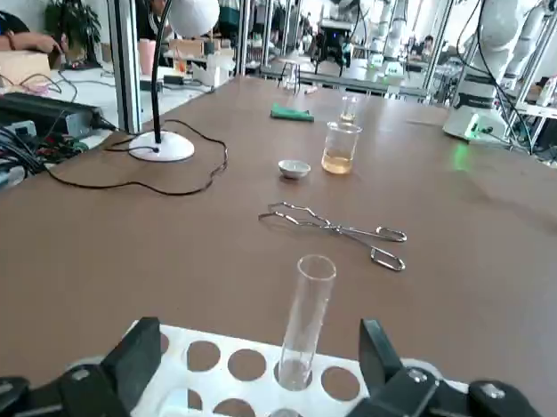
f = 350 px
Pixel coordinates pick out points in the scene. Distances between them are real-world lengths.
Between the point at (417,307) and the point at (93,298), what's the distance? 36.6 centimetres
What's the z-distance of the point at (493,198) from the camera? 74.9 centimetres
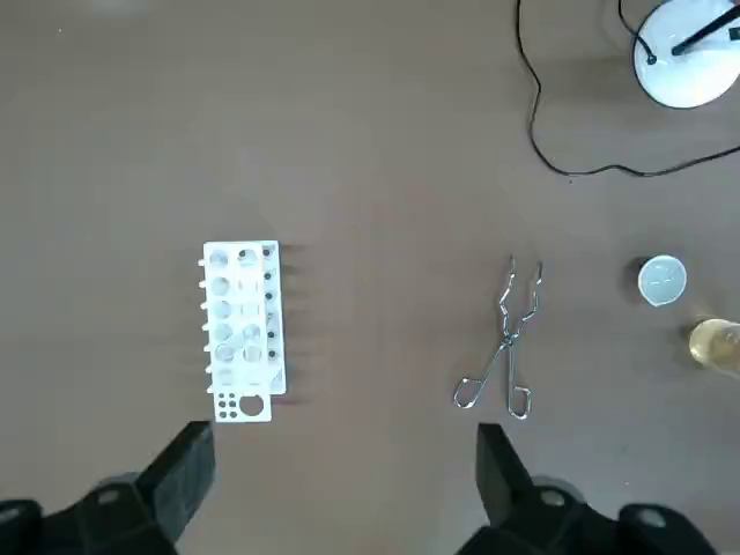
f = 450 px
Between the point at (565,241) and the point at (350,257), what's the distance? 29.8 centimetres
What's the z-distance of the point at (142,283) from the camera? 63.3 centimetres
